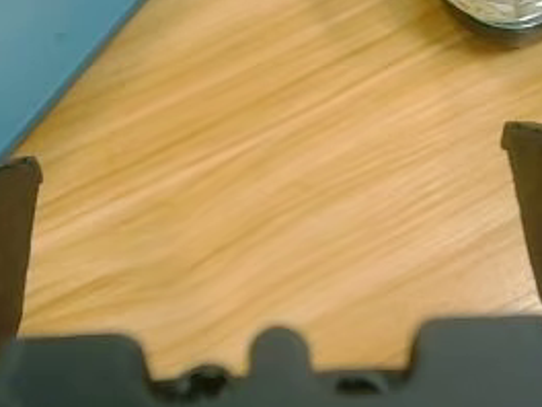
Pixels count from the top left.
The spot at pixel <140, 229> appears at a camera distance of 28.7 cm.
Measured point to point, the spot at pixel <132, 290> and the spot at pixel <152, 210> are 3.9 cm apart.
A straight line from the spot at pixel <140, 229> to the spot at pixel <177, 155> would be 4.0 cm long.
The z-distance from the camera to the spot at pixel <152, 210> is 29.0 cm.
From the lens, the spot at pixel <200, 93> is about 30.7 cm away.
